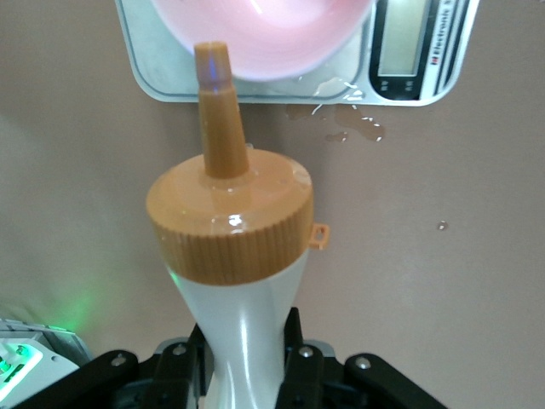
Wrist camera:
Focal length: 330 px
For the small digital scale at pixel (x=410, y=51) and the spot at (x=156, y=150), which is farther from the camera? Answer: In this photo, of the small digital scale at pixel (x=410, y=51) and the spot at (x=156, y=150), the more distant one is the spot at (x=156, y=150).
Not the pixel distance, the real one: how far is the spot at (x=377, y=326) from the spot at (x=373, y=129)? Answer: The straight-line distance between the spot at (x=377, y=326) and the spot at (x=373, y=129) is 8.6 inches.
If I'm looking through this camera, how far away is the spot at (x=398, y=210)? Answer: Seen from the camera, the spot at (x=398, y=210) lies at a depth of 10.6 inches.
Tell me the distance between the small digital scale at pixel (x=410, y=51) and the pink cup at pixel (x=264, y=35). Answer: The vector from the small digital scale at pixel (x=410, y=51) to the pink cup at pixel (x=264, y=35) has a length of 3.3 inches.
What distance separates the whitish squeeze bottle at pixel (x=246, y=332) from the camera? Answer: The range from the camera to the whitish squeeze bottle at pixel (x=246, y=332) is 4.2 inches.
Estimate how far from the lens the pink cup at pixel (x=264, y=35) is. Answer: The camera sees the pink cup at pixel (x=264, y=35) at a depth of 7.1 inches.
